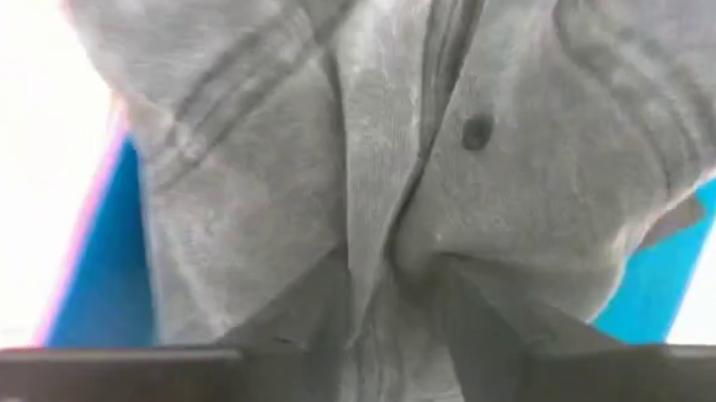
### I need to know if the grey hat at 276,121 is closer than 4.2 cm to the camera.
no

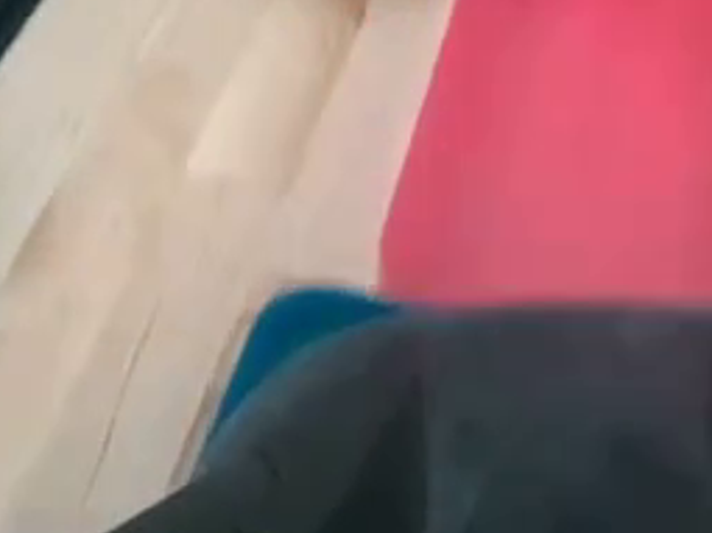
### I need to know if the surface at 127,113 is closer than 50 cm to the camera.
yes

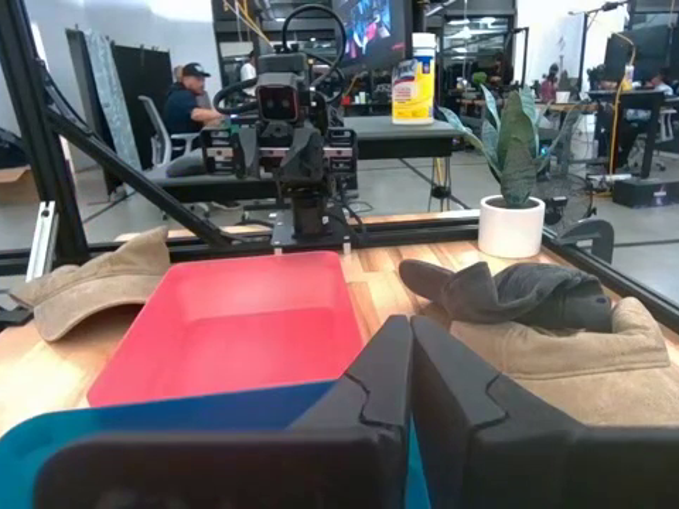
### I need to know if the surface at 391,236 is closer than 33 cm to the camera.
no

